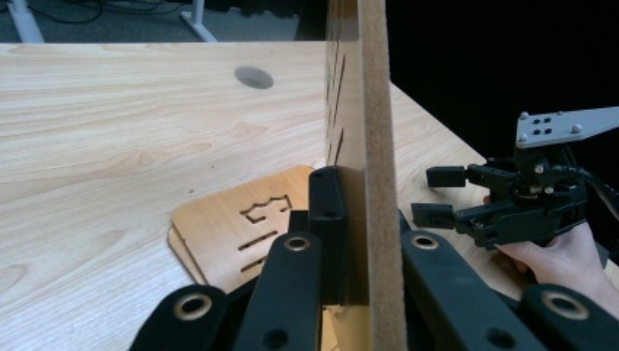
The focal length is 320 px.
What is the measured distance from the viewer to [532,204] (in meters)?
0.256

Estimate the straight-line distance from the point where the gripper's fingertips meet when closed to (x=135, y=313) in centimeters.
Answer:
14.9

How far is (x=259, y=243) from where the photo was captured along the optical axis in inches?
9.11

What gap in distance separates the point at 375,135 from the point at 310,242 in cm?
2.9

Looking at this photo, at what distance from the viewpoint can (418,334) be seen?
62mm

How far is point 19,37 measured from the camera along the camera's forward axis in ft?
3.905

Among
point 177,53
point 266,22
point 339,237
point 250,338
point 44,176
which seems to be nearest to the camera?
point 250,338

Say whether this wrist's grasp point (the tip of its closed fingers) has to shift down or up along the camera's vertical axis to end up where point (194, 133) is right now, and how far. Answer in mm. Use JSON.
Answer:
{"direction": "up", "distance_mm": 47}

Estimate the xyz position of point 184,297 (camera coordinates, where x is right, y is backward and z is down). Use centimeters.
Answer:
(-2.4, -6.0, 2.3)

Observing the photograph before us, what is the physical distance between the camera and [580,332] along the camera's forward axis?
0.050 meters

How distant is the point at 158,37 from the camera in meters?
1.532

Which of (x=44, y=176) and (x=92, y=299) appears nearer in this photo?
(x=92, y=299)

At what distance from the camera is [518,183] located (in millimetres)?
279

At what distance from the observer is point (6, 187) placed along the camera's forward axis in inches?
8.04

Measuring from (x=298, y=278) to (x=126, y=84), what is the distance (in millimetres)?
324

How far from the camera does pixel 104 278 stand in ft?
0.618

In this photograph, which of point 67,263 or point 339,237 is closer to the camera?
point 339,237

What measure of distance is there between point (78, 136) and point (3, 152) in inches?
1.75

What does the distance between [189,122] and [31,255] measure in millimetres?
162

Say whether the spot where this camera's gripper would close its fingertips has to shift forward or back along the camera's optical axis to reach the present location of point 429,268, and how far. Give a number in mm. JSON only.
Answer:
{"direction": "back", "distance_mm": 50}

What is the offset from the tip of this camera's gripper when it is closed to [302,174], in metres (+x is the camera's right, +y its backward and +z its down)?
(-0.016, -0.182, -0.008)

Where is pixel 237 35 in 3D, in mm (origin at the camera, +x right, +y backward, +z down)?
(-414, -1805, -799)

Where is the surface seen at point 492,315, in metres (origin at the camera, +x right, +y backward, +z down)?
(0.030, -0.051, 0.023)

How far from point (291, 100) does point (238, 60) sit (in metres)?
0.092

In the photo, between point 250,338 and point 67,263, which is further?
point 67,263

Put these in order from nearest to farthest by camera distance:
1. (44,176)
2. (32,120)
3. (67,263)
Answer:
1. (67,263)
2. (44,176)
3. (32,120)

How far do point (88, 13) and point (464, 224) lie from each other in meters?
1.836
